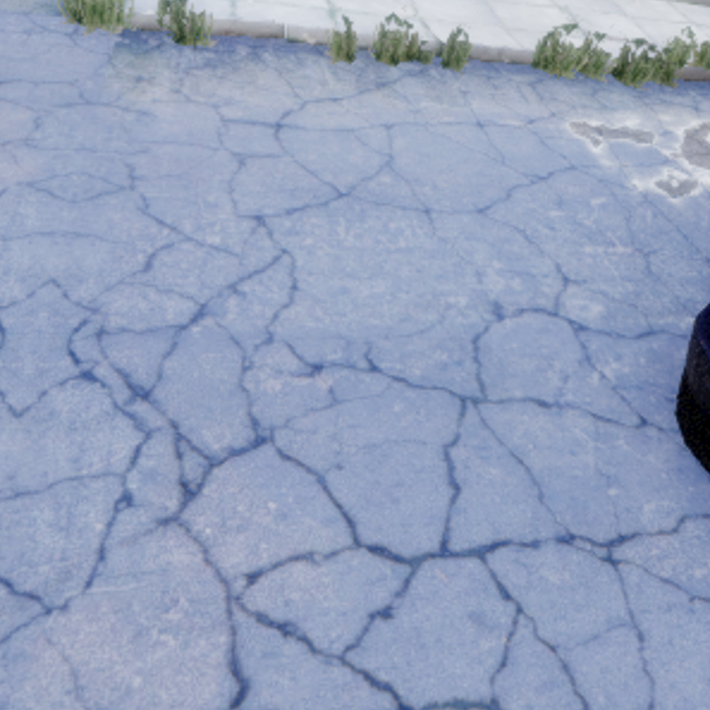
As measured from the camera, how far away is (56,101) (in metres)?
6.20

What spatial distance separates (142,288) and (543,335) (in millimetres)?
2333

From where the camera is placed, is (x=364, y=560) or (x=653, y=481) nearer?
(x=364, y=560)

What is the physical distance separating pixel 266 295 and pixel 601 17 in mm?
7254

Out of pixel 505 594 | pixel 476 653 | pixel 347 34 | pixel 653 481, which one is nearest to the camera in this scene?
pixel 476 653

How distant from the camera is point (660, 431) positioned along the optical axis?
13.0 ft

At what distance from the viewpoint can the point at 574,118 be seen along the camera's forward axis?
7074 millimetres

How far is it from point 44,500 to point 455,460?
71.0 inches

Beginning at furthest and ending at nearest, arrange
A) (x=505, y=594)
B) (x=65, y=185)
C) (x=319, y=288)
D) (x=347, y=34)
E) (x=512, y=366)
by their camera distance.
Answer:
1. (x=347, y=34)
2. (x=65, y=185)
3. (x=319, y=288)
4. (x=512, y=366)
5. (x=505, y=594)

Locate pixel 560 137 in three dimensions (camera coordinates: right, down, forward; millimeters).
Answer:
(1880, -1946, 6716)

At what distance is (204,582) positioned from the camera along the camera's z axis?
316 cm

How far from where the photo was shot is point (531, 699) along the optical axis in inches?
111

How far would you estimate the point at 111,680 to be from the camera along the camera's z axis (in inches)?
112

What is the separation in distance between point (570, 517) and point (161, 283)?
265 cm

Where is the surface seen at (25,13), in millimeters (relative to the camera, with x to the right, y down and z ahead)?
(-2817, -3006, 7436)

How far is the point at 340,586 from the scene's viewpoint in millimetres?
3168

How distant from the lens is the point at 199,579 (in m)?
3.17

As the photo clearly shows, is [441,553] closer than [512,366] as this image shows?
Yes

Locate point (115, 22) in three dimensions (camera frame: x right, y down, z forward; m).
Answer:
(-2.05, -2.96, 7.38)

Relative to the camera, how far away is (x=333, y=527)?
3.39m

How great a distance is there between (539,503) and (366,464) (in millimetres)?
844

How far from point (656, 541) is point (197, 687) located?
208 centimetres

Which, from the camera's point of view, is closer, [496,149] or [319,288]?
[319,288]
